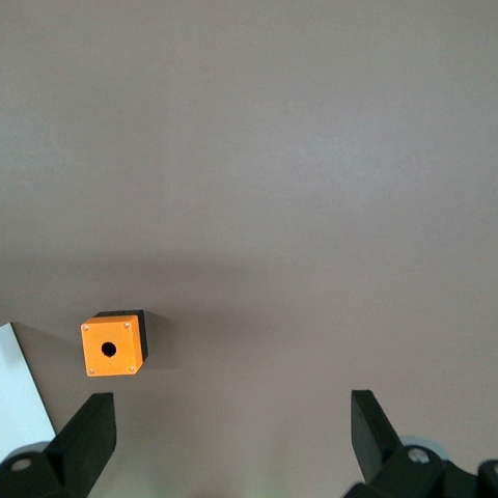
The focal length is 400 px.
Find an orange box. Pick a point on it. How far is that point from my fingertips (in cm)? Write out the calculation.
Where the fingertips would meet: pixel (233, 396), depth ≈ 16.4 cm
Orange box: pixel (115, 334), depth ≈ 56.4 cm
Forward = object depth − fingertip depth = 56.4 − 16.4 = 40.0 cm
Right of the fingertips ≈ -19.2 cm
Down from the fingertips ≈ 5.8 cm
Total distance = √(forward² + right² + down²) = √(40.0² + (-19.2)² + 5.8²) = 44.7 cm
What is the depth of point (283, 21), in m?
0.564
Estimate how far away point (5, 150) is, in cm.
59.3
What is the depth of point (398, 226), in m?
0.602
